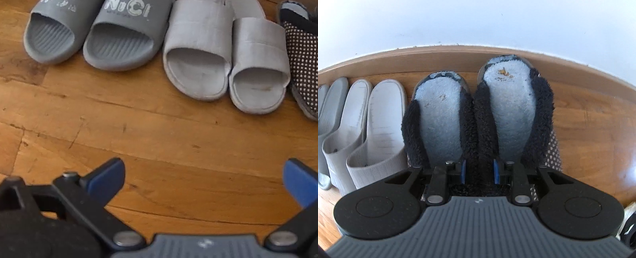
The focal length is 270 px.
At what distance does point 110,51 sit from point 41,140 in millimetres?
154

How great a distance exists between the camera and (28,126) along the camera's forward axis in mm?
334

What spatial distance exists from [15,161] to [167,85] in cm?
23.6

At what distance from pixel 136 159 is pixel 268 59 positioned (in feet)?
0.74

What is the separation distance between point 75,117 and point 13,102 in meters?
0.10

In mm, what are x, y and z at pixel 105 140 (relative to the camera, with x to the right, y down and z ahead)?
(-69, 15, 337)

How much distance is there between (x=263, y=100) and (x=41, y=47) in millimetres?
332

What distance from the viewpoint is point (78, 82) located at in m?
0.36

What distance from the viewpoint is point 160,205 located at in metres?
0.31

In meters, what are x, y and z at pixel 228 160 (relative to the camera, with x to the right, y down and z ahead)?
(0.090, 0.043, 0.339)

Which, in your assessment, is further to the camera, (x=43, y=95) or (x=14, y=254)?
(x=43, y=95)

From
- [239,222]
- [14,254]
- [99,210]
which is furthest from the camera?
[239,222]

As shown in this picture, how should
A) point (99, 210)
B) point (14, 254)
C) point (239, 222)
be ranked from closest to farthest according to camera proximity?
point (14, 254) < point (99, 210) < point (239, 222)

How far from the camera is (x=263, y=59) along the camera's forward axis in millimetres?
338

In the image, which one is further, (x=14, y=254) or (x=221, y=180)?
(x=221, y=180)

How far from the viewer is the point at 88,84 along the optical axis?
0.36 metres

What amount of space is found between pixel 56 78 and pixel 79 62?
0.04 meters

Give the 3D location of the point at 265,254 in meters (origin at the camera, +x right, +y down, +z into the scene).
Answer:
(0.024, 0.031, 0.055)

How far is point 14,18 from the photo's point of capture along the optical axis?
393 mm

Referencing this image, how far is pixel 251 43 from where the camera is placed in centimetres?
34.0

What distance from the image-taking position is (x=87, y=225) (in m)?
0.07

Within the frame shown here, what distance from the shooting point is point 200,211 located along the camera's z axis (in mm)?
314
